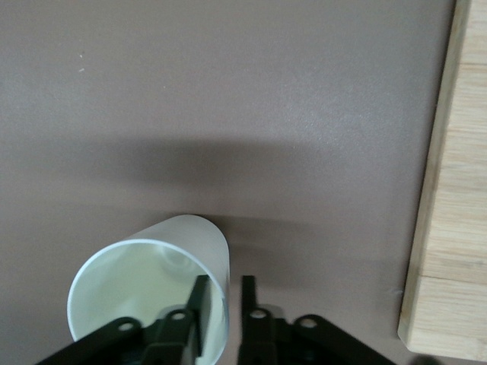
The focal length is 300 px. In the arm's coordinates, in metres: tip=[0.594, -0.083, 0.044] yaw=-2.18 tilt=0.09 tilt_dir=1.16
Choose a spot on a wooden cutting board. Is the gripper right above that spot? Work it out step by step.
Wooden cutting board: pixel (444, 315)
Going straight down, the gripper lands at: (225, 290)
Gap right in the image ≈ 0.142 m
Gap up in the image ≈ -0.036 m
Image right, in the arm's axes = (cos(yaw), sin(yaw)) = (cos(-2.18), sin(-2.18)) = (-0.572, -0.820)
Image up, in the arm's axes = (-sin(yaw), cos(yaw)) = (0.820, -0.572)
Move = gap right × image right + gap up × image up = 0.142 × (-0.572, -0.820) + (-0.036) × (0.820, -0.572) = (-0.111, -0.096) m
Goal = tip + move = (0.594, -0.083) + (-0.111, -0.096) = (0.483, -0.179) m
Length of the move = √((-0.111)² + (-0.096)²) = 0.147 m
Lined up (within 0.02 m)? 0.147 ≥ 0.02, so no
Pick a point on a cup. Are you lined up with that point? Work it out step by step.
Cup: pixel (141, 277)
Going straight down, the gripper lands at: (225, 290)
Gap right in the image ≈ -0.058 m
Gap up in the image ≈ -0.003 m
Image right, in the arm's axes = (cos(yaw), sin(yaw)) = (cos(-2.18), sin(-2.18)) = (-0.572, -0.820)
Image up, in the arm's axes = (-sin(yaw), cos(yaw)) = (0.820, -0.572)
Move = gap right × image right + gap up × image up = -0.058 × (-0.572, -0.820) + (-0.003) × (0.820, -0.572) = (0.031, 0.049) m
Goal = tip + move = (0.594, -0.083) + (0.031, 0.049) = (0.625, -0.034) m
Length of the move = √(0.031² + 0.049²) = 0.058 m
Lined up (within 0.02 m)? 0.058 ≥ 0.02, so no
